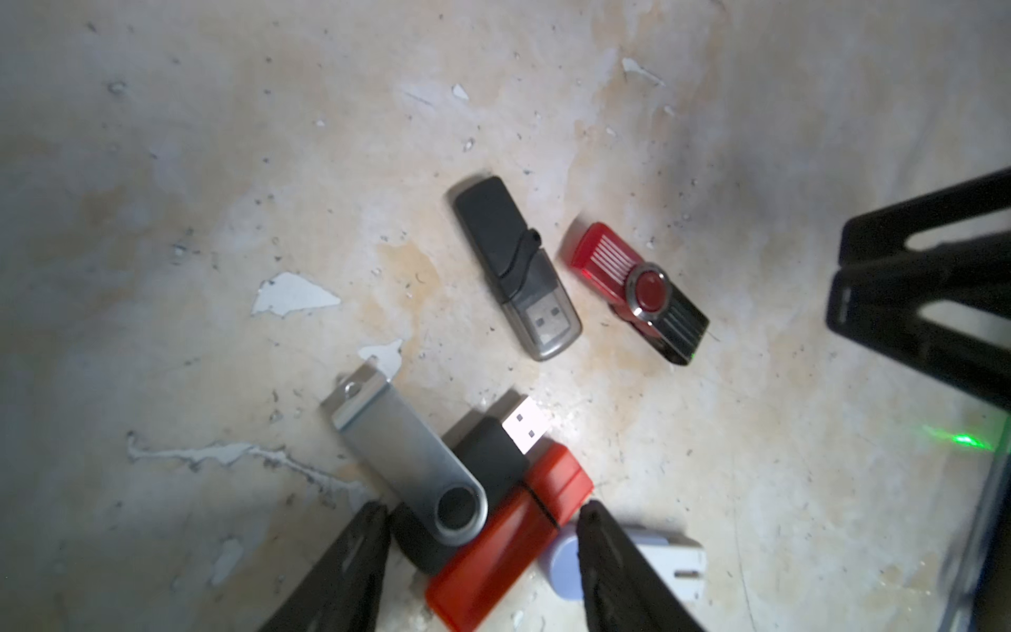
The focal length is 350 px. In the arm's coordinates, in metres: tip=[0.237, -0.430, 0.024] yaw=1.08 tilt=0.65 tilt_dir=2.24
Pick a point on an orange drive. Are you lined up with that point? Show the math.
Orange drive: at (509, 541)
Where the gripper would land if it went straight down: (491, 515)
Error right in the picture ≈ 0.005 m
Error up in the picture ≈ -0.007 m
Picture right, in the arm's axes = (cos(yaw), sin(yaw)) = (cos(1.08), sin(1.08)) = (0.471, 0.882)
Picture up, in the arm's axes = (-sin(yaw), cos(yaw)) = (-0.882, 0.471)
Move = error right · picture right + error up · picture up = 0.005 · (0.471, 0.882) + (-0.007) · (-0.882, 0.471) = (0.009, 0.001) m
Target = tip + move = (0.237, -0.430) + (0.009, 0.001) = (0.246, -0.429) m
Length of the move = √(0.009² + 0.001²) = 0.009 m
Lined up (within 0.02 m)? 0.009 < 0.02, so yes
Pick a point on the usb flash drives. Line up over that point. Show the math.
Usb flash drives: at (514, 262)
Where the gripper would land if it went straight down: (491, 515)
Error right in the picture ≈ 0.008 m
Error up in the picture ≈ 0.066 m
Picture right, in the arm's axes = (cos(yaw), sin(yaw)) = (cos(1.08), sin(1.08)) = (0.471, 0.882)
Picture up, in the arm's axes = (-sin(yaw), cos(yaw)) = (-0.882, 0.471)
Move = error right · picture right + error up · picture up = 0.008 · (0.471, 0.882) + 0.066 · (-0.882, 0.471) = (-0.054, 0.038) m
Target = tip + move = (0.237, -0.430) + (-0.054, 0.038) = (0.183, -0.392) m
Length of the move = √((-0.054)² + 0.038²) = 0.066 m
Lined up before moving (within 0.02 m)? 0.066 ≥ 0.02, so no
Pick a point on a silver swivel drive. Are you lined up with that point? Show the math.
Silver swivel drive: at (404, 448)
Where the gripper would land if it went straight down: (491, 515)
Error right in the picture ≈ -0.023 m
Error up in the picture ≈ 0.018 m
Picture right, in the arm's axes = (cos(yaw), sin(yaw)) = (cos(1.08), sin(1.08)) = (0.471, 0.882)
Picture up, in the arm's axes = (-sin(yaw), cos(yaw)) = (-0.882, 0.471)
Move = error right · picture right + error up · picture up = -0.023 · (0.471, 0.882) + 0.018 · (-0.882, 0.471) = (-0.027, -0.012) m
Target = tip + move = (0.237, -0.430) + (-0.027, -0.012) = (0.210, -0.442) m
Length of the move = √((-0.027)² + (-0.012)²) = 0.030 m
Lined up (within 0.02 m)? 0.030 ≥ 0.02, so no
